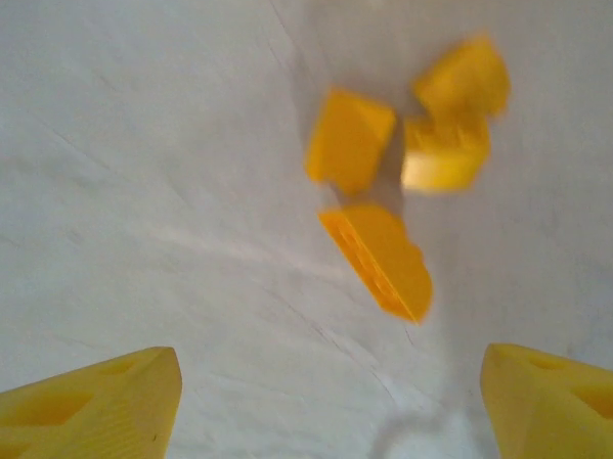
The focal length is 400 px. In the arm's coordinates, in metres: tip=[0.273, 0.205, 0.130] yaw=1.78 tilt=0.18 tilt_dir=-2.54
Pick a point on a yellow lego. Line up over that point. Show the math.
Yellow lego: at (369, 236)
Going straight down, the gripper lands at: (342, 231)
Error right in the image: about 0.012 m
Error up in the image: about 0.000 m
Image right, in the arm's axes = (cos(yaw), sin(yaw)) = (cos(1.78), sin(1.78)) = (-0.208, 0.978)
Image up, in the arm's axes = (-sin(yaw), cos(yaw)) = (-0.978, -0.208)
Move = error right * image right + error up * image up = 0.012 * (-0.208, 0.978) + 0.000 * (-0.978, -0.208) = (-0.002, 0.012) m
Goal = tip + move = (0.273, 0.205) + (-0.002, 0.012) = (0.271, 0.217) m
Distance to move = sqrt((-0.002)^2 + 0.012^2) = 0.012 m
Lined up already (within 0.02 m)? 0.012 < 0.02, so yes
